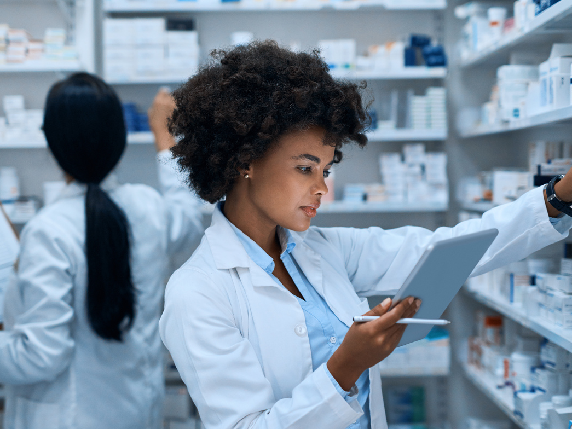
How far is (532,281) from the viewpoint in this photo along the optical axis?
2.27 metres

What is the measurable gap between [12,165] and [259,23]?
1.66 metres

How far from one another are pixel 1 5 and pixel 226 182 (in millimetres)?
2648

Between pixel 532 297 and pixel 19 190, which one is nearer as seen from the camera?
pixel 532 297

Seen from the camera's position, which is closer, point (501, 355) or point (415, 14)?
point (501, 355)

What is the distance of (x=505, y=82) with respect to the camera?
2336 millimetres

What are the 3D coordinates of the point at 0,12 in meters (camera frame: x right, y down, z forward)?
(-1.65, -1.16, 3.19)

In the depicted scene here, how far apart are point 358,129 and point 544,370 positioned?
4.32 feet

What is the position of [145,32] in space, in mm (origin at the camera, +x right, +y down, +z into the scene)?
(-735, -953, 2955)

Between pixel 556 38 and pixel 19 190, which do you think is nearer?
pixel 556 38

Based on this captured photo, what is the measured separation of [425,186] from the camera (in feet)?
10.1

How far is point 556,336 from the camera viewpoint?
183cm

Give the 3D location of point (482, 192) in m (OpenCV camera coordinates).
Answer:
(0.92, -0.10, 2.80)

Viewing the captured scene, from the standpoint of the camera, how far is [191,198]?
246cm

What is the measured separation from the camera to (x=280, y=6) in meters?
2.97

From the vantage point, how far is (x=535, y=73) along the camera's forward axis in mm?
2316

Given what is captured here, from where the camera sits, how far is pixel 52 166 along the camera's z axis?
3254 millimetres

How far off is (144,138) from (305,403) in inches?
86.7

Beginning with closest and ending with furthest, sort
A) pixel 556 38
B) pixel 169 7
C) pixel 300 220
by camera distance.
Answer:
1. pixel 300 220
2. pixel 556 38
3. pixel 169 7

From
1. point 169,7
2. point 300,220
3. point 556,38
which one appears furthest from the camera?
point 169,7

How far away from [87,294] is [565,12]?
1736 mm

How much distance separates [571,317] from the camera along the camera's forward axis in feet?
6.03

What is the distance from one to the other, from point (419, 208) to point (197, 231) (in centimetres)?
122
